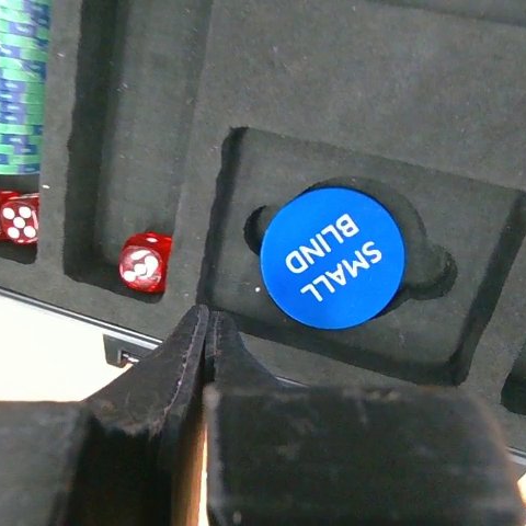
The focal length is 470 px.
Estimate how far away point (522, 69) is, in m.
0.121
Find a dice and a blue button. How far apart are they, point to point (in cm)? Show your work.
Dice: pixel (146, 249), depth ≈ 17.0 cm
Blue button: pixel (333, 252), depth ≈ 16.0 cm
Gap in the image plane ≈ 6.5 cm
Depth gap = 17.0 − 16.0 = 1.0 cm
Total distance = √(gap in the image plane² + depth gap²) = √(6.5² + 1.0²) = 6.6 cm
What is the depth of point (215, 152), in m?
0.147
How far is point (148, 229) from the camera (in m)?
0.184
